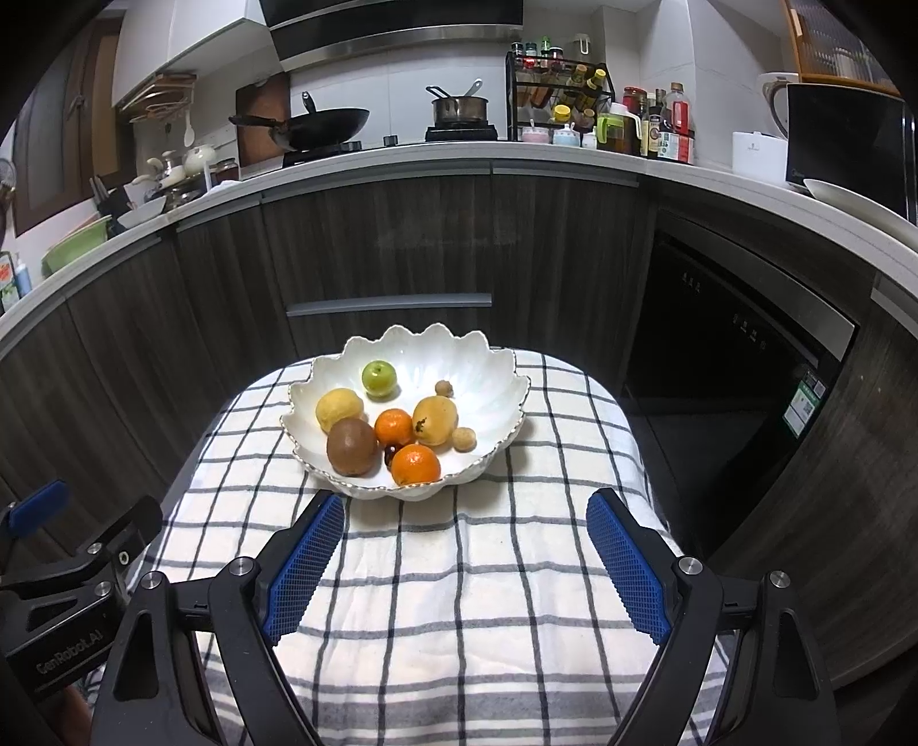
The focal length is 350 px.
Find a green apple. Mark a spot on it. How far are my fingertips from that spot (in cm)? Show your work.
Where the fingertips would meet: at (467, 492), depth ≈ 12.9 cm
Green apple: at (380, 379), depth ≈ 45.4 cm
Forward = object depth - fingertip depth = 45.4 - 12.9 = 32.5 cm
Right of the fingertips ≈ -11.1 cm
Down from the fingertips ≈ -5.7 cm
Straight-line distance = sqrt(forward^2 + right^2 + down^2) = sqrt(32.5^2 + (-11.1)^2 + (-5.7)^2) = 34.8 cm
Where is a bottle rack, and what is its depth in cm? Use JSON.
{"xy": [517, 115], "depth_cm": 88.1}
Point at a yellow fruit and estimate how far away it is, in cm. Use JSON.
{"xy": [339, 405], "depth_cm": 39.3}
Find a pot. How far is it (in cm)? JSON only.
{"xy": [451, 109], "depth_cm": 77.5}
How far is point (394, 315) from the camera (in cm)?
93.0
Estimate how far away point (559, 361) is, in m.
0.547
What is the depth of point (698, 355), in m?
0.592
